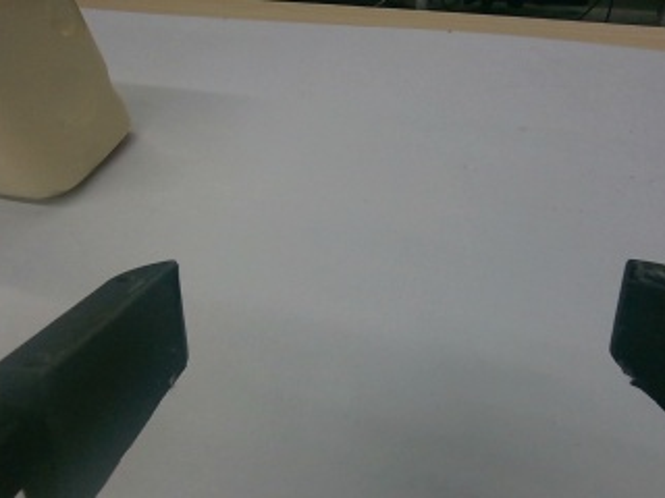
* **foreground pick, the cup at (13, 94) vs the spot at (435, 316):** spot at (435, 316)
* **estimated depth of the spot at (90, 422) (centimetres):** 6.4
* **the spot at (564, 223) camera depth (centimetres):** 20.9
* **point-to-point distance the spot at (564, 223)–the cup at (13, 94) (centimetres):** 26.1
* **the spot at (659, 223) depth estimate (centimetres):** 20.4
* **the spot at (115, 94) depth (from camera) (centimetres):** 26.3
